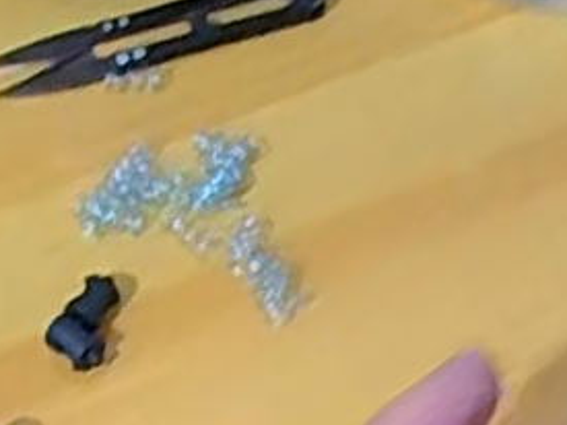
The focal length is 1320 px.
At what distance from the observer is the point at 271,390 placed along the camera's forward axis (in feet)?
1.011

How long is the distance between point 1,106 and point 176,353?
98 mm

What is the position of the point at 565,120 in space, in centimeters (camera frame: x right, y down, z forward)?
(7.7, -2.5, 37.1)

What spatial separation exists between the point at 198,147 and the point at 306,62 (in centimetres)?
4.9

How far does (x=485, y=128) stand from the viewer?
14.45 inches

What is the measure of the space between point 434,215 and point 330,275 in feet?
0.113

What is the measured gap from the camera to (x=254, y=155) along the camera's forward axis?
35.6 centimetres

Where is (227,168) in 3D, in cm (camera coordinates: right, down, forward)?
(-1.5, -1.2, 34.7)

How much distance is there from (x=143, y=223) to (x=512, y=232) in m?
0.095

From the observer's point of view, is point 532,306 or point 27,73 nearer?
point 532,306

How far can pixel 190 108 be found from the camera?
368mm

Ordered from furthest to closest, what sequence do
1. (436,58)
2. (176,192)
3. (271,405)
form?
(436,58) > (176,192) > (271,405)

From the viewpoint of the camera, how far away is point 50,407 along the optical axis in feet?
0.998

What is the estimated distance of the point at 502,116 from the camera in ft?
1.214

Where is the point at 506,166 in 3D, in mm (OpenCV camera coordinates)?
(59, -12, 359)

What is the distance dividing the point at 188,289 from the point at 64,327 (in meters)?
0.033

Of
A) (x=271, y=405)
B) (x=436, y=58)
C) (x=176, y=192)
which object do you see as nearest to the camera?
(x=271, y=405)

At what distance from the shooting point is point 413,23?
0.393 metres

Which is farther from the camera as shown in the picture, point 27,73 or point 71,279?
point 27,73

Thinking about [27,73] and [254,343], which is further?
[27,73]

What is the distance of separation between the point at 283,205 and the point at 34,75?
85 mm

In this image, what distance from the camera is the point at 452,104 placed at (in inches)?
14.67

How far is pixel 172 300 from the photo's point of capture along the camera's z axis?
1.063ft
